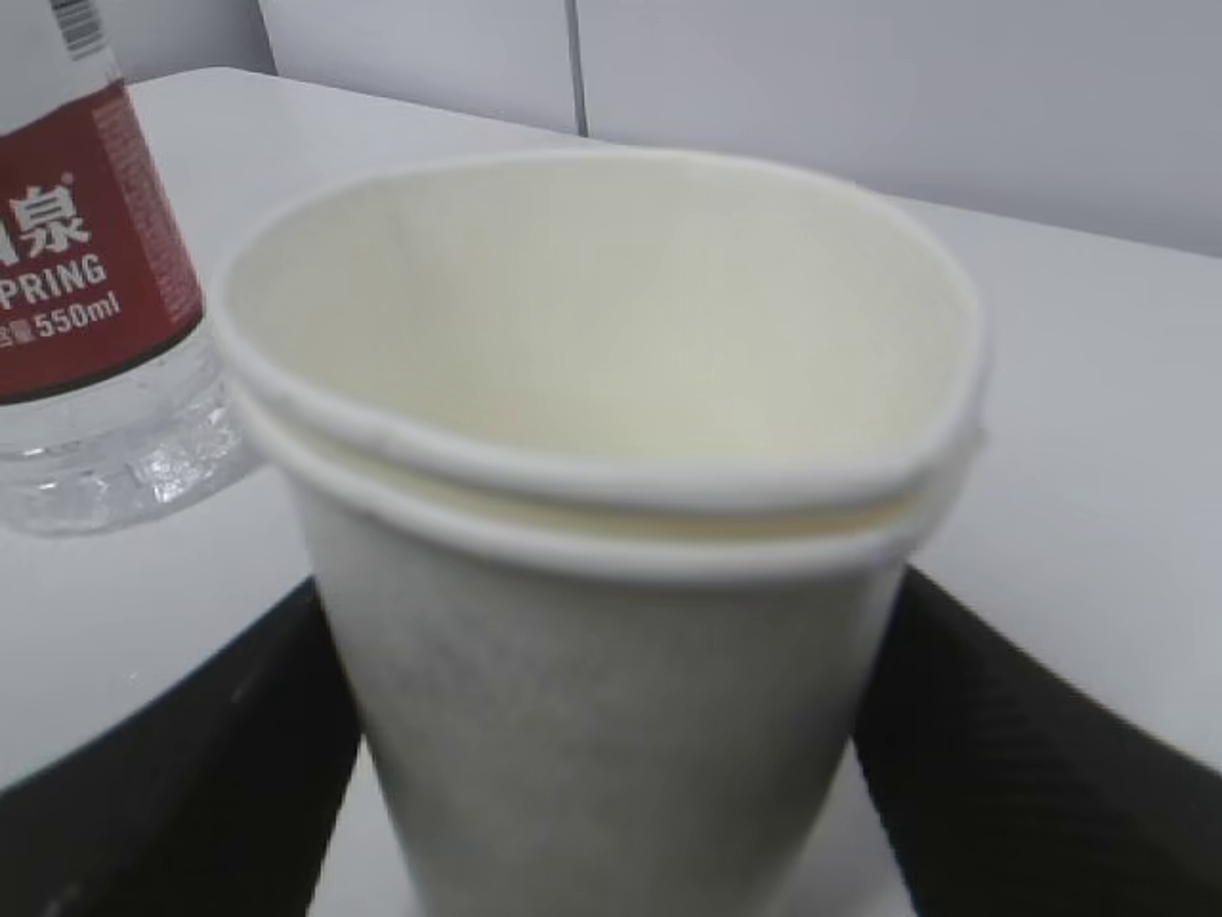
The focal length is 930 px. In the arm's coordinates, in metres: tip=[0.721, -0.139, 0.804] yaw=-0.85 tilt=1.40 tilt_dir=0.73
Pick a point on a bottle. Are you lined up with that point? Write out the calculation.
Bottle: pixel (121, 434)
Spot straight below the gripper: (618, 816)
Error right in the picture ≈ -0.106 m
Error up in the picture ≈ 0.087 m
Picture right, in the arm's axes = (cos(yaw), sin(yaw)) = (cos(-0.85), sin(-0.85)) = (0.660, -0.751)
Picture up, in the arm's axes = (-sin(yaw), cos(yaw)) = (0.751, 0.660)
Move = error right · picture right + error up · picture up = -0.106 · (0.660, -0.751) + 0.087 · (0.751, 0.660) = (-0.005, 0.137) m
Target = tip + move = (0.721, -0.139) + (-0.005, 0.137) = (0.716, -0.002) m
Length of the move = √((-0.005)² + 0.137²) = 0.137 m
Lined up (within 0.02 m)? 0.137 ≥ 0.02, so no
